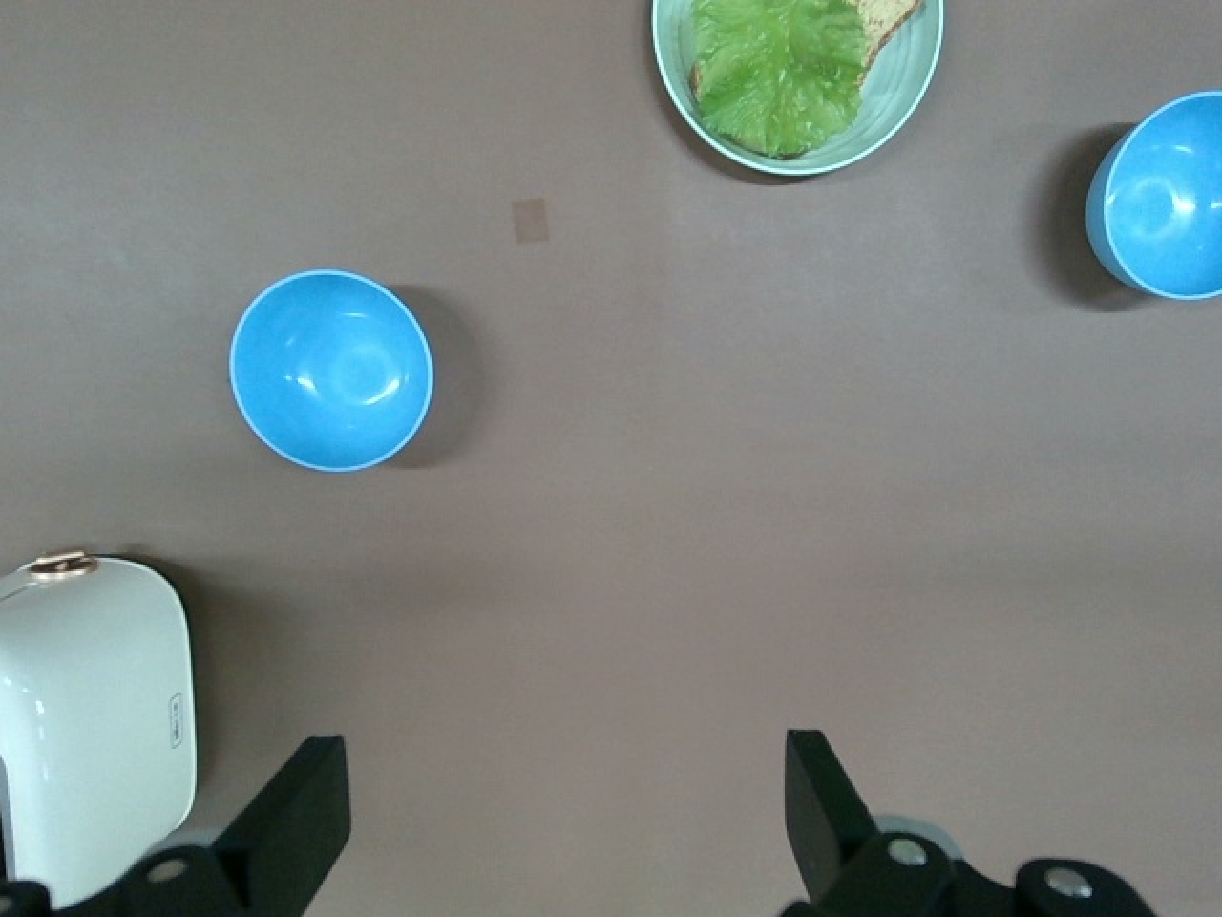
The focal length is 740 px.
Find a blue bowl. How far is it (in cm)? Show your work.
Position in the image: (329, 354)
Endpoints: (332, 270), (332, 470)
Span in pixels = 470 - 270 = 200 px
Actual span ≈ 13.5 cm
Depth = focal length · actual span / span in pixels = 740 · 13.5 / 200 = 50.0 cm
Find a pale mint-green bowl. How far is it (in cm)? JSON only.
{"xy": [898, 81], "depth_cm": 51.5}
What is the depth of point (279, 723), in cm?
59.2
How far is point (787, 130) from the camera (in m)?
0.498
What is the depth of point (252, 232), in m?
0.527
